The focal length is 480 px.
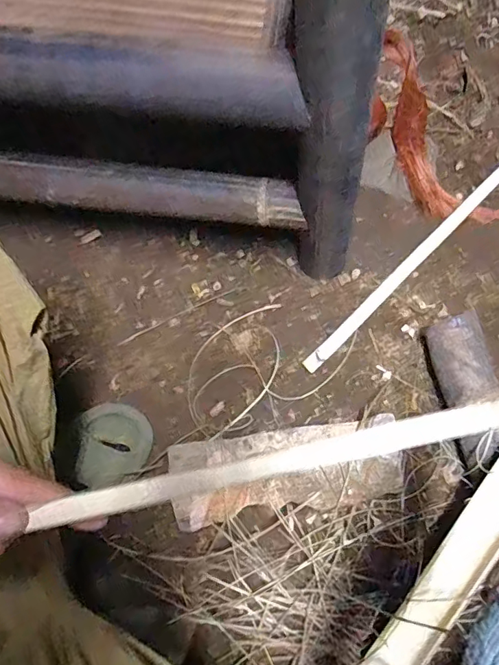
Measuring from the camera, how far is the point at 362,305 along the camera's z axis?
0.698m

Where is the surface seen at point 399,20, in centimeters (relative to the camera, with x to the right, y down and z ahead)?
(26.5, -53.9, 85.4)

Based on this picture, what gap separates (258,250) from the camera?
75.5 cm

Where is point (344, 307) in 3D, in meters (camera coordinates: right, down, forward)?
(0.142, -0.036, 0.702)

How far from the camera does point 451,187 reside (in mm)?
765

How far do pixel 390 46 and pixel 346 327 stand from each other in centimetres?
51.5

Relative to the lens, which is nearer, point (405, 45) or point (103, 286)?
point (103, 286)

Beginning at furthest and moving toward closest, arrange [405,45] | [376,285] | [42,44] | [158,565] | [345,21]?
[405,45], [376,285], [158,565], [42,44], [345,21]

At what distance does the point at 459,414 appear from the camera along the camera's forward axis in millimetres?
240

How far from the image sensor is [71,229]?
77.8 centimetres

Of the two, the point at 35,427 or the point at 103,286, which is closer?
the point at 35,427

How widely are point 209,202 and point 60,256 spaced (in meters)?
0.299

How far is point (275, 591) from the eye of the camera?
1.856ft

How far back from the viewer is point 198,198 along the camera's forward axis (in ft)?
2.006

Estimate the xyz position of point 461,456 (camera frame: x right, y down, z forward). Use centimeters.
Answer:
(29.2, 17.1, 62.0)

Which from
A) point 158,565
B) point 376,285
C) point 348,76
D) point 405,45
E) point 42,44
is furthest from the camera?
point 405,45

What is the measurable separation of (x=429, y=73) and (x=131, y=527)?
863mm

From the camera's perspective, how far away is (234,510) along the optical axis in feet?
1.940

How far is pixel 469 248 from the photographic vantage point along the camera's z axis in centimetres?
73.2

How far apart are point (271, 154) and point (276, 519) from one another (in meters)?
0.646

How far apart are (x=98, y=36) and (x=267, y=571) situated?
1.927ft

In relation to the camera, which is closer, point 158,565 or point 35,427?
point 35,427

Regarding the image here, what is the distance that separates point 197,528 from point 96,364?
27.7cm
